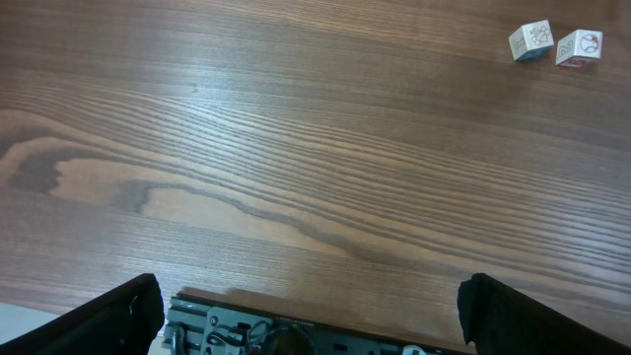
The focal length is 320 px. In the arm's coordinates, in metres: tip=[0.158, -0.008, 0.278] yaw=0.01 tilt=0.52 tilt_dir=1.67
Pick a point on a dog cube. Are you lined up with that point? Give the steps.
Dog cube: at (530, 40)
Where the gripper would land: (327, 221)
Offset right in the image ≈ 0.229 m
Offset up in the image ≈ 0.210 m
Image right, in the arm's axes = (cos(yaw), sin(yaw)) = (cos(0.01), sin(0.01)) = (1.000, 0.010)
Image up, in the arm's axes = (-sin(yaw), cos(yaw)) = (-0.010, 1.000)
Move = offset right * image right + offset up * image up = 0.229 * (1.000, 0.010) + 0.210 * (-0.010, 1.000) = (0.227, 0.212) m
Goal = tip + move = (0.158, -0.008) + (0.227, 0.212) = (0.385, 0.204) m
Distance to move = sqrt(0.227^2 + 0.212^2) = 0.311 m
Lined up (within 0.02 m)? 0.311 >= 0.02, so no
